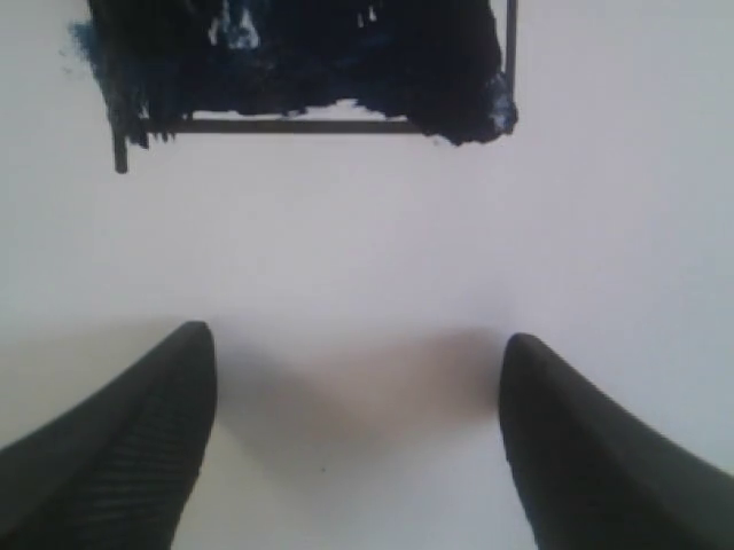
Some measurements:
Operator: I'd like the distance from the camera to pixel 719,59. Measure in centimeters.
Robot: 12.4 cm.
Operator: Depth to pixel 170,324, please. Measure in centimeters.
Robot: 12.5 cm.
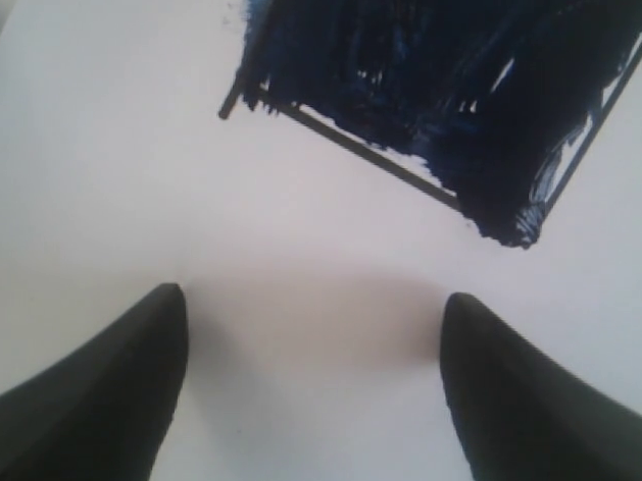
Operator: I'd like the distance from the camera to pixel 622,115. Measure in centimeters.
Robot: 12.6 cm.
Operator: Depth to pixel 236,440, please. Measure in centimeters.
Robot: 13.1 cm.
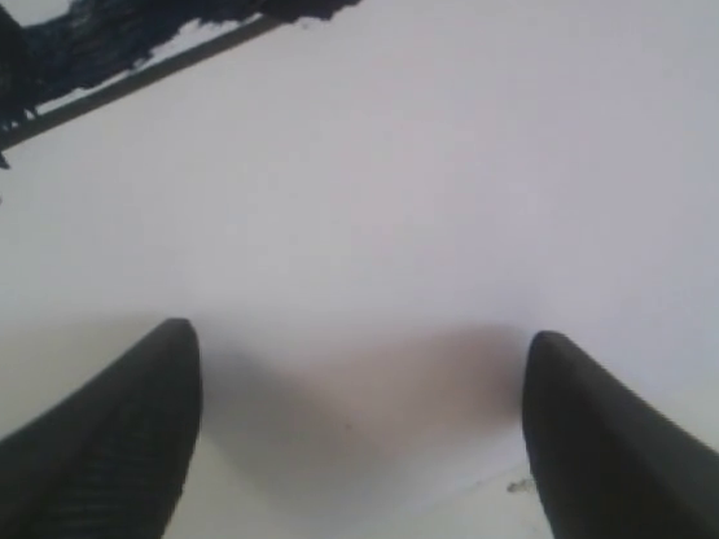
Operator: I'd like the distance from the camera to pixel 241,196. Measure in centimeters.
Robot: 12.3 cm.
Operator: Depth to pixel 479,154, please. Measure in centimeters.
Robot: 12.4 cm.
